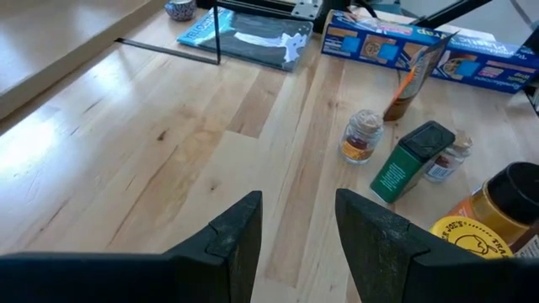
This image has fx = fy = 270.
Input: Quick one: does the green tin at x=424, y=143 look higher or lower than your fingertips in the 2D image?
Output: higher
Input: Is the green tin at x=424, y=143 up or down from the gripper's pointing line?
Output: down
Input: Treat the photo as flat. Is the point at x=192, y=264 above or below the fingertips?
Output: below
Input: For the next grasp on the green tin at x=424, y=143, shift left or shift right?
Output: right
